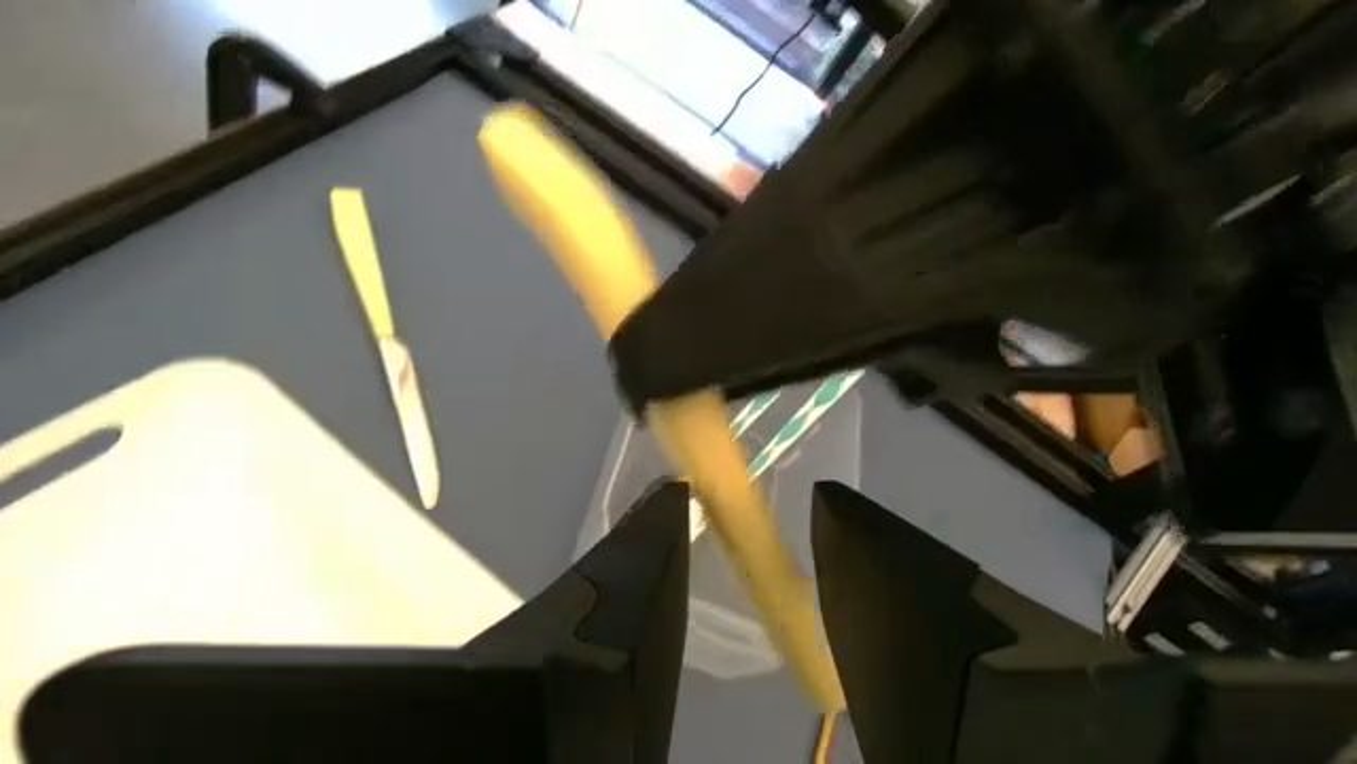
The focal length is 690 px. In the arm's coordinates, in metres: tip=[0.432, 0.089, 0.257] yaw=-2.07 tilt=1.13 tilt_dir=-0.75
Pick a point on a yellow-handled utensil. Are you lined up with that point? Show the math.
Yellow-handled utensil: at (690, 433)
Where the gripper would land if it went straight down: (748, 509)
Error right in the image ≈ -0.013 m
Error up in the image ≈ 0.007 m
Image right, in the arm's axes = (cos(yaw), sin(yaw)) = (cos(-2.07), sin(-2.07)) = (-0.479, -0.878)
Image up, in the arm's axes = (-sin(yaw), cos(yaw)) = (0.878, -0.479)
Move = error right × image right + error up × image up = -0.013 × (-0.479, -0.878) + 0.007 × (0.878, -0.479) = (0.012, 0.008) m
Target = tip + move = (0.432, 0.089) + (0.012, 0.008) = (0.444, 0.097) m
Length of the move = √(0.012² + 0.008²) = 0.014 m
Lined up (within 0.02 m)? 0.014 < 0.02, so yes
